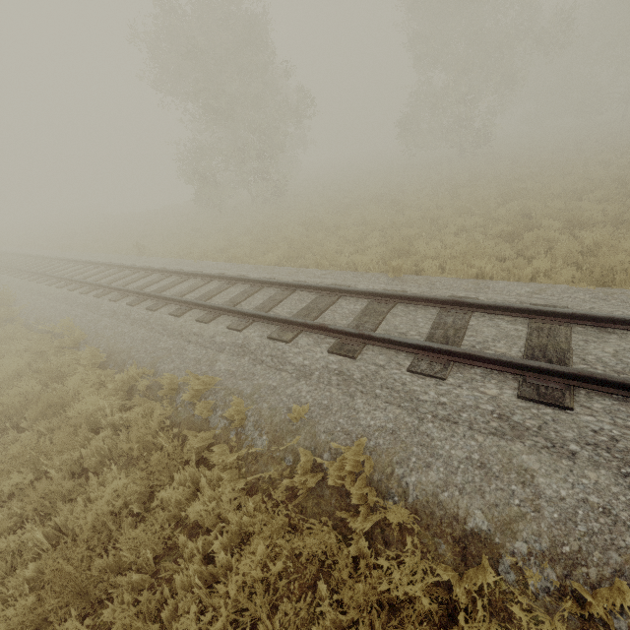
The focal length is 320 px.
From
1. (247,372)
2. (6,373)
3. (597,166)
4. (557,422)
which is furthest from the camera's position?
(597,166)

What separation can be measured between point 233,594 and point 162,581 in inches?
51.0

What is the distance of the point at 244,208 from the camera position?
2286cm

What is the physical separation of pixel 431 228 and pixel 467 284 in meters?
5.77

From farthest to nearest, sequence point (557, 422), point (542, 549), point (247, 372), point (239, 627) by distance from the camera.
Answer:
point (247, 372) → point (557, 422) → point (239, 627) → point (542, 549)

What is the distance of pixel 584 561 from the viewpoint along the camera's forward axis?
2.63 meters

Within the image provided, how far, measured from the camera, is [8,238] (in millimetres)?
31594

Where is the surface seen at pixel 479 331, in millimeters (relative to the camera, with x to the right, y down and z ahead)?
(2738, 270, 5230)

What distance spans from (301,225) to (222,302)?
818cm

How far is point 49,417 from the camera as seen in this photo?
5.71m

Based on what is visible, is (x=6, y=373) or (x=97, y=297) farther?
(x=97, y=297)

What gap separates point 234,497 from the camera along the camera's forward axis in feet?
13.6

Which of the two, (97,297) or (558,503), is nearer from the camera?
(558,503)

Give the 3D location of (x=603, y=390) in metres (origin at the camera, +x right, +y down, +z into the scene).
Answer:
(3.40, 0.89, 3.71)

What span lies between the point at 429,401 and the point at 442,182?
61.8ft

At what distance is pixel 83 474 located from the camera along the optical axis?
4.89m

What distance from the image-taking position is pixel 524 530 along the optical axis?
2.88 metres

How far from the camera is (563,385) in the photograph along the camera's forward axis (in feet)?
12.7

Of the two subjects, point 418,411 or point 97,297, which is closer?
point 418,411

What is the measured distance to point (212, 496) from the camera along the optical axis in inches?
153

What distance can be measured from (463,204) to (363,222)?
4.29 metres

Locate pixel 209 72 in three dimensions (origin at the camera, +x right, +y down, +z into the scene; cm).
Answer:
(-583, -1336, 1734)

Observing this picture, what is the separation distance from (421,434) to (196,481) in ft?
10.1
